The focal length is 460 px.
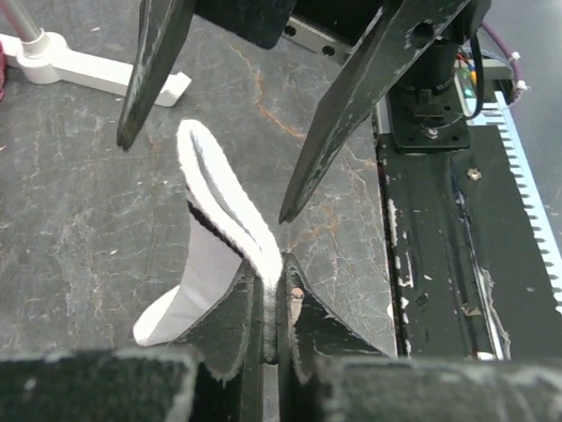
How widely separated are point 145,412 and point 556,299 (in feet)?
1.237

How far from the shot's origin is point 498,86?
47.4 centimetres

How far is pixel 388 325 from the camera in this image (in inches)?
13.32

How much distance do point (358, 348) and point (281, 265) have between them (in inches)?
1.97

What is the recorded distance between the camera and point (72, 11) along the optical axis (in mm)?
598

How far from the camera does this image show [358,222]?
1.281 ft

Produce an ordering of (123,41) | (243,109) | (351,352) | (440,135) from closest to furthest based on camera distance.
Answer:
(351,352) < (440,135) < (243,109) < (123,41)

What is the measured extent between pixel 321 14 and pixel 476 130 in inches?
11.38

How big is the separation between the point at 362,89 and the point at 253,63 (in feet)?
1.240

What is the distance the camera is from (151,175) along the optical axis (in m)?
0.430

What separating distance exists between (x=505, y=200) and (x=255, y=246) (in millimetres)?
333

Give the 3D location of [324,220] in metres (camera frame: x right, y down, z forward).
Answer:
(0.037, 0.008, 0.393)

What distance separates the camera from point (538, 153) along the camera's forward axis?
419mm

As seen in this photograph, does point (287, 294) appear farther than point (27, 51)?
No

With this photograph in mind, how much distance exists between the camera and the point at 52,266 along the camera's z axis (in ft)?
1.245

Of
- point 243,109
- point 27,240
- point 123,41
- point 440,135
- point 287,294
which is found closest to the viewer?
point 287,294

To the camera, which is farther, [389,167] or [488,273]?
[389,167]

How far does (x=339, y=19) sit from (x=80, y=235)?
0.297 meters

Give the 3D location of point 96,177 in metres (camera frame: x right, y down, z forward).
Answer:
(-0.173, -0.032, 0.432)

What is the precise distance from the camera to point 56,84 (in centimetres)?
51.2

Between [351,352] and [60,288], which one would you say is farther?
[60,288]

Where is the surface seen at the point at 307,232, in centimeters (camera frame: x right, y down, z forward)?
(2.2, 1.8, 38.6)

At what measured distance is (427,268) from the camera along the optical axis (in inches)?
14.24
